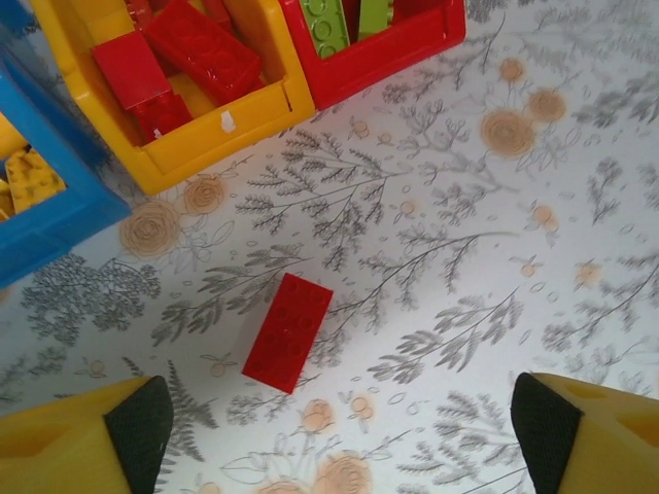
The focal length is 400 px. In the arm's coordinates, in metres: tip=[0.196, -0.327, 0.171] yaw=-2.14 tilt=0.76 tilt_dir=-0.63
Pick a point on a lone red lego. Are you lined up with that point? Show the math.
Lone red lego: at (288, 331)
Going straight down, the gripper lands at: (324, 382)
Offset right in the picture ≈ -0.021 m
Offset up in the picture ≈ 0.028 m
Picture right, in the arm's axes = (cos(yaw), sin(yaw)) = (cos(-2.14), sin(-2.14)) = (-0.539, -0.842)
Picture up, in the arm's axes = (-sin(yaw), cos(yaw)) = (0.842, -0.539)
Move = offset right · picture right + offset up · picture up = -0.021 · (-0.539, -0.842) + 0.028 · (0.842, -0.539) = (0.035, 0.003) m
Goal = tip + move = (0.196, -0.327) + (0.035, 0.003) = (0.231, -0.324) m
Length of the move = √(0.035² + 0.003²) = 0.035 m
Lined up (within 0.02 m)? 0.035 ≥ 0.02, so no
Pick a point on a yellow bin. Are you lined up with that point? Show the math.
Yellow bin: at (216, 129)
Going straight down, the gripper lands at: (324, 382)
Offset right in the picture ≈ -0.066 m
Offset up in the picture ≈ 0.148 m
Picture right, in the arm's axes = (cos(yaw), sin(yaw)) = (cos(-2.14), sin(-2.14)) = (-0.539, -0.842)
Picture up, in the arm's axes = (-sin(yaw), cos(yaw)) = (0.842, -0.539)
Move = offset right · picture right + offset up · picture up = -0.066 · (-0.539, -0.842) + 0.148 · (0.842, -0.539) = (0.160, -0.024) m
Goal = tip + move = (0.196, -0.327) + (0.160, -0.024) = (0.356, -0.351) m
Length of the move = √(0.160² + (-0.024)²) = 0.162 m
Lined up (within 0.02 m)? 0.162 ≥ 0.02, so no
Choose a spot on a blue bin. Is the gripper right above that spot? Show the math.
Blue bin: at (51, 221)
Going straight down, the gripper lands at: (324, 382)
Offset right in the picture ≈ -0.144 m
Offset up in the picture ≈ 0.081 m
Picture right, in the arm's axes = (cos(yaw), sin(yaw)) = (cos(-2.14), sin(-2.14)) = (-0.539, -0.842)
Picture up, in the arm's axes = (-sin(yaw), cos(yaw)) = (0.842, -0.539)
Move = offset right · picture right + offset up · picture up = -0.144 · (-0.539, -0.842) + 0.081 · (0.842, -0.539) = (0.146, 0.078) m
Goal = tip + move = (0.196, -0.327) + (0.146, 0.078) = (0.342, -0.249) m
Length of the move = √(0.146² + 0.078²) = 0.166 m
Lined up (within 0.02 m)? 0.166 ≥ 0.02, so no
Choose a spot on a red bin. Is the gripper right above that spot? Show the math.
Red bin: at (381, 57)
Going straight down, the gripper lands at: (324, 382)
Offset right in the picture ≈ 0.037 m
Offset up in the picture ≈ 0.203 m
Picture right, in the arm's axes = (cos(yaw), sin(yaw)) = (cos(-2.14), sin(-2.14)) = (-0.539, -0.842)
Picture up, in the arm's axes = (-sin(yaw), cos(yaw)) = (0.842, -0.539)
Move = offset right · picture right + offset up · picture up = 0.037 · (-0.539, -0.842) + 0.203 · (0.842, -0.539) = (0.151, -0.141) m
Goal = tip + move = (0.196, -0.327) + (0.151, -0.141) = (0.347, -0.468) m
Length of the move = √(0.151² + (-0.141)²) = 0.207 m
Lined up (within 0.02 m)? 0.207 ≥ 0.02, so no
